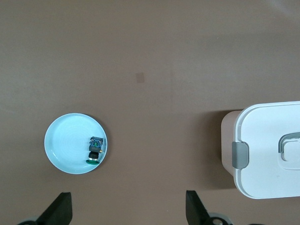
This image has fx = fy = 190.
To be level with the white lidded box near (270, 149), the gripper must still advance 0.298 m.
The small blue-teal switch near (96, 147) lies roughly 0.417 m from the fingertips.
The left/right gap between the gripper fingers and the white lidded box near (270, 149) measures 0.320 m to the right.
